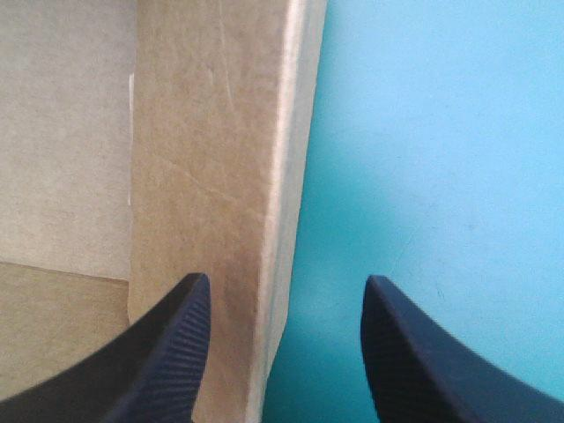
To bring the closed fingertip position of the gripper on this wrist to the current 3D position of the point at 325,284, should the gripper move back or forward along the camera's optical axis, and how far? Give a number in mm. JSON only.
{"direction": "forward", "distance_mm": 112}

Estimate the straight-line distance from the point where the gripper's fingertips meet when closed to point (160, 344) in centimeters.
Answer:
4.7

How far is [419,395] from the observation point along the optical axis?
0.254 feet

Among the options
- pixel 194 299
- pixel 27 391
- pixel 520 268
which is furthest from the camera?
pixel 520 268

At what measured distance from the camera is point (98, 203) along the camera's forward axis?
24.1 cm

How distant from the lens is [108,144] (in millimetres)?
237

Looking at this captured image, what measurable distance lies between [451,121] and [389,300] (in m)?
0.145

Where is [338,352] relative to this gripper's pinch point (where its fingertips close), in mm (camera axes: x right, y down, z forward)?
(30, 55, 114)

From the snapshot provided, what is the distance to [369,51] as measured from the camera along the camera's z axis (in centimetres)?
22.1

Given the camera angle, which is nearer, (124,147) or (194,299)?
(194,299)

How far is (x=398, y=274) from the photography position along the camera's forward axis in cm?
22.9

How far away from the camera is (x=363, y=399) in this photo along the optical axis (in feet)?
0.773

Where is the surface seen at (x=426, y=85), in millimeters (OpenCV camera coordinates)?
(73, -53, 219)

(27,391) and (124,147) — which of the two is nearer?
(27,391)

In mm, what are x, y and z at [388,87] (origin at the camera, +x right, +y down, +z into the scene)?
(54, -52, 222)

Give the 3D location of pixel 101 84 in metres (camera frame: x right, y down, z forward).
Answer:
(-0.095, -0.057, 0.233)

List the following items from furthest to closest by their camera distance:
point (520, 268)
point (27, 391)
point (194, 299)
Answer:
point (520, 268), point (194, 299), point (27, 391)

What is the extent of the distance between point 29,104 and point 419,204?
0.701ft

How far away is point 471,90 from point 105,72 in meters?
0.188

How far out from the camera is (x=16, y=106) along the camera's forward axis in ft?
0.776

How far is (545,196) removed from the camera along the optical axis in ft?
0.710

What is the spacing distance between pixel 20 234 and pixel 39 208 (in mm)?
19

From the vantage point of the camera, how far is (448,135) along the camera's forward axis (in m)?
0.220

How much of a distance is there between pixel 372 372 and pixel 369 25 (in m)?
0.171

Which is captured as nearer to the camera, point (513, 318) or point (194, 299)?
point (194, 299)

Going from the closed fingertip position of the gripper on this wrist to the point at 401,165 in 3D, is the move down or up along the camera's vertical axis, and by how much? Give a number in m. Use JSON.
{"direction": "up", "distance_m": 0.045}

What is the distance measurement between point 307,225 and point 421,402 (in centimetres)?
15.8
